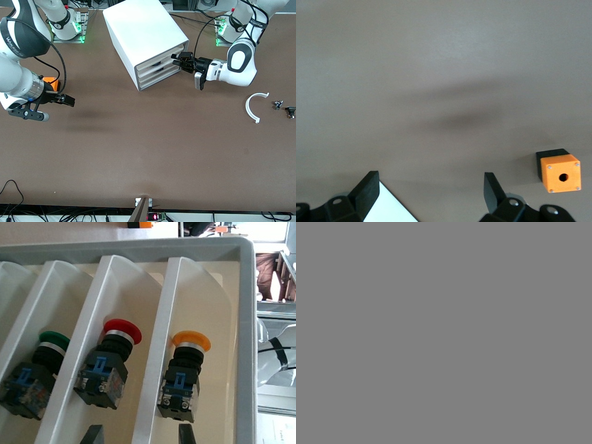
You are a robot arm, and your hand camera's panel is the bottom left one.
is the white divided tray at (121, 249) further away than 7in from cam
Yep.
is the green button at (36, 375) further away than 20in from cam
Nope.
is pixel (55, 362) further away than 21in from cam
Nope.
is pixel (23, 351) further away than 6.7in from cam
Yep.
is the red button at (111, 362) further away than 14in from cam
Nope.
